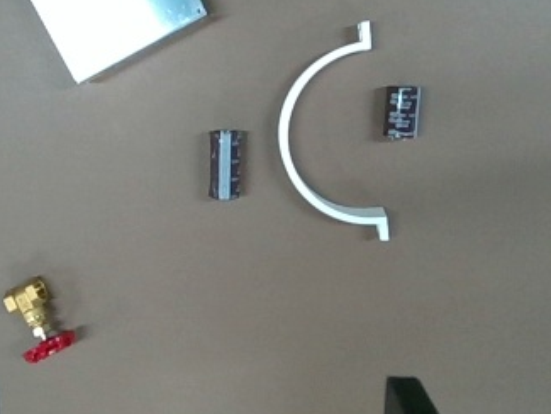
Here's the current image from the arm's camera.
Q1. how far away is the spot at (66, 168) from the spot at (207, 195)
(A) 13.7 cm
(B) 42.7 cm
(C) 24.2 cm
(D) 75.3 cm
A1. A

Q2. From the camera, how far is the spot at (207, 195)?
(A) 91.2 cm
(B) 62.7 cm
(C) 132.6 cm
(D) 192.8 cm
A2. B

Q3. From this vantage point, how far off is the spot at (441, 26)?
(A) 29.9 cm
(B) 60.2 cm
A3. B

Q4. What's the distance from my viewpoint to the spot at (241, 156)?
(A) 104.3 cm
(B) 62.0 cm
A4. B

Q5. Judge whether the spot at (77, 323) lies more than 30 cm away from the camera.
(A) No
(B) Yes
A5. B

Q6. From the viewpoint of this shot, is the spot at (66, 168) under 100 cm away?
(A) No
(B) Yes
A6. B

